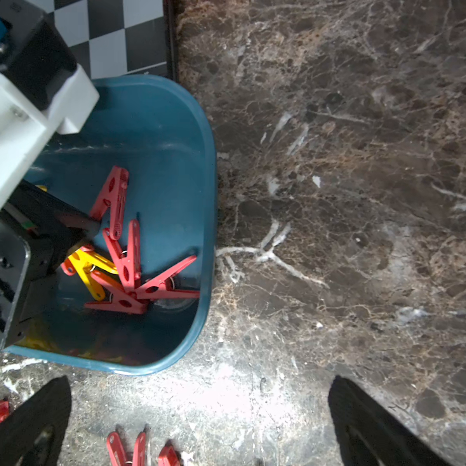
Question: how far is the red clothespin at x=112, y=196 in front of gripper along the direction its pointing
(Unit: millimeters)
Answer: The red clothespin at x=112, y=196: 147 millimeters.

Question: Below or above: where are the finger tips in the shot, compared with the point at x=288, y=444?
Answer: The finger tips appear above the point at x=288, y=444 in the shot.

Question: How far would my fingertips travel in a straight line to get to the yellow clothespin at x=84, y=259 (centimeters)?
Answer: The fingertips are 16.4 centimeters from the yellow clothespin at x=84, y=259.

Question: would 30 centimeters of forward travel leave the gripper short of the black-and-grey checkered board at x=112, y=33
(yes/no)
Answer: no

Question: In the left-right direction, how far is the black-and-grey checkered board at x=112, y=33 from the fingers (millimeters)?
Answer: Just about 68 millimeters left.

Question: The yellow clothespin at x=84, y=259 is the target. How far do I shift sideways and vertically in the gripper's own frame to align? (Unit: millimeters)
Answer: Aligning the claw with the yellow clothespin at x=84, y=259 in the end effector's frame takes 98 millimeters left and 26 millimeters down.

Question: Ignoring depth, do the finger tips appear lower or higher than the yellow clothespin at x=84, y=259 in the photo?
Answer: The finger tips are lower in the photo.

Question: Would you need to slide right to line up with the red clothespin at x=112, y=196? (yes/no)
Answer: no

